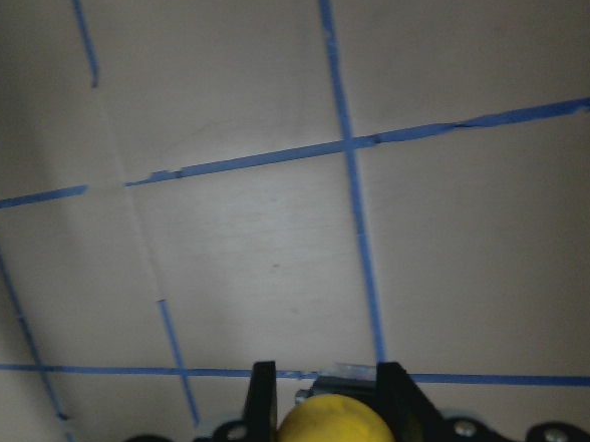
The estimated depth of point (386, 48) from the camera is 37.4 centimeters.
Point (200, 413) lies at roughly 58.3 centimeters from the camera.
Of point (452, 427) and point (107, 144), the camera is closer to point (452, 427).
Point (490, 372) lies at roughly 43.6 centimeters from the camera.
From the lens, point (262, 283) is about 48.8 centimeters away.
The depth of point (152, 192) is 49.7 centimeters.
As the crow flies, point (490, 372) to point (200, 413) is 34.9 centimeters.
